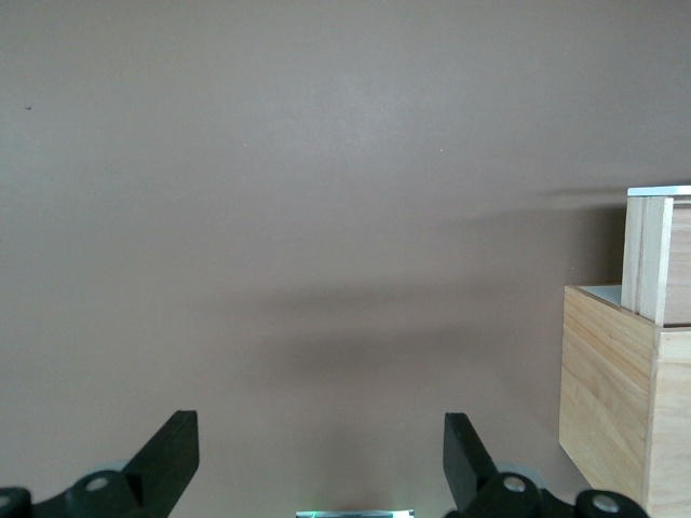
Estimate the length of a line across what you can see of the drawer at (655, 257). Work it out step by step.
True size ≈ 14.1 cm
Edges: (655, 187), (655, 323)
Size in the image = 323 - 187 = 136 px
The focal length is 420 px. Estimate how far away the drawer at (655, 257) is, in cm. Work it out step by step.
Depth = focal length · true size / size in the image = 420 · 14.1 / 136 = 43.5 cm
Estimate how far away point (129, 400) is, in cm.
63.4
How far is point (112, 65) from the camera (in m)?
0.553
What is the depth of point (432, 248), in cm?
59.1
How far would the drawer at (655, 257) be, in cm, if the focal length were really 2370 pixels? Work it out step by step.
Depth = focal length · true size / size in the image = 2370 · 14.1 / 136 = 245.7 cm
